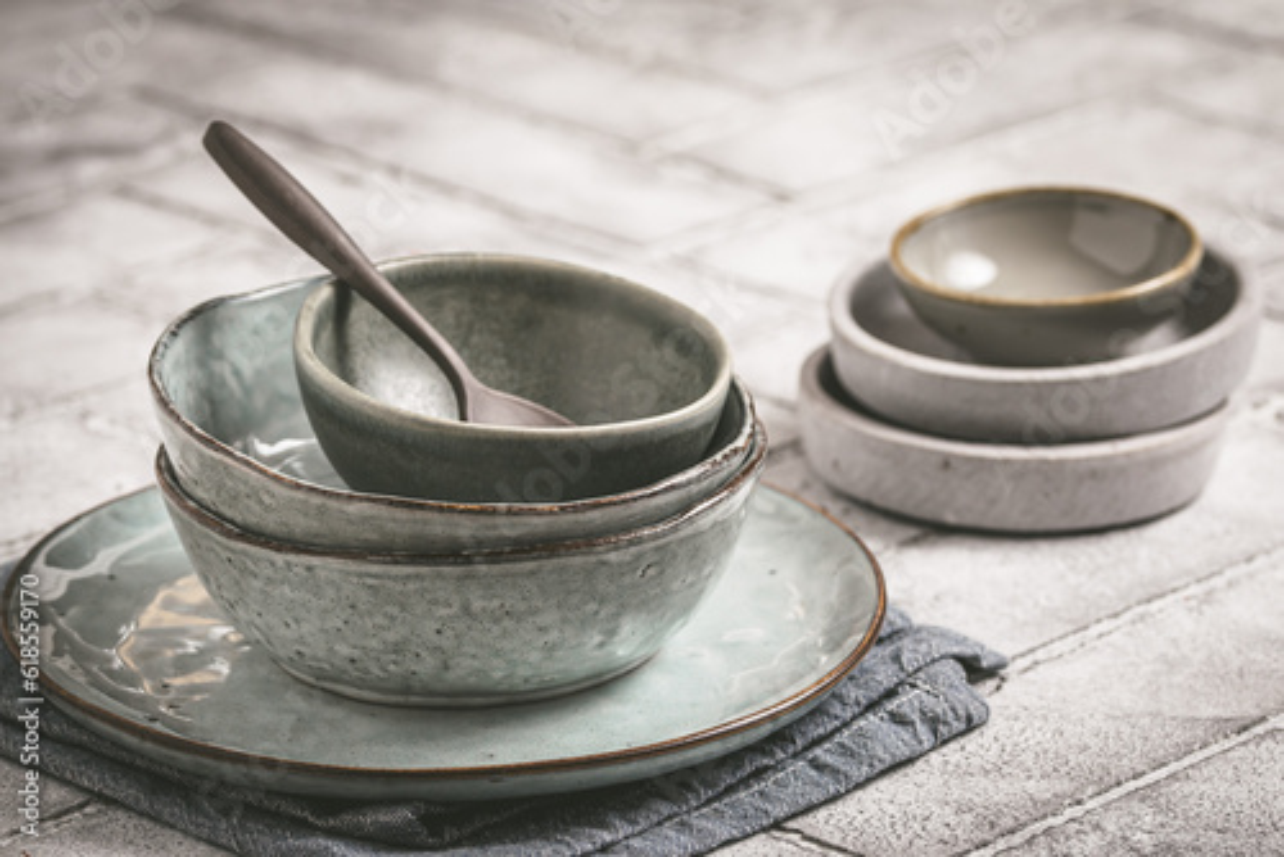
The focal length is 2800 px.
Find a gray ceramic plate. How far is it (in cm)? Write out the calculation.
Location: (1000, 468)
Edges: (805, 447), (1200, 488)
Span in the image = √((1200 − 805)² + (488 − 447)²) = 397 px
Physical span ≈ 12.3 cm
Distance from the camera = focal length × physical span / span in the image = 2800 × 12.3 / 397 = 86.8 cm
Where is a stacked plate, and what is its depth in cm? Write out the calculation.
Location: (1028, 411)
Edges: (802, 411), (1223, 401)
Span in the image = √((1223 − 802)² + (411 − 401)²) = 421 px
Physical span ≈ 13.1 cm
Distance from the camera = focal length × physical span / span in the image = 2800 × 13.1 / 421 = 87.1 cm
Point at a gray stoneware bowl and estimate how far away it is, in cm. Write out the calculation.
Location: (299, 483)
Edges: (155, 401), (694, 504)
Span in the image = √((694 − 155)² + (504 − 401)²) = 549 px
Physical span ≈ 13.7 cm
Distance from the camera = focal length × physical span / span in the image = 2800 × 13.7 / 549 = 69.9 cm
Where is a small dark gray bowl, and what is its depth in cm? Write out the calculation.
Location: (522, 352)
Edges: (301, 378), (728, 383)
Span in the image = √((728 − 301)² + (383 − 378)²) = 427 px
Physical span ≈ 11.6 cm
Distance from the camera = focal length × physical span / span in the image = 2800 × 11.6 / 427 = 76.1 cm
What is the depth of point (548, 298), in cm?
77.5
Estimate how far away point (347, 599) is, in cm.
68.1
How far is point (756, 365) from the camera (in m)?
1.017
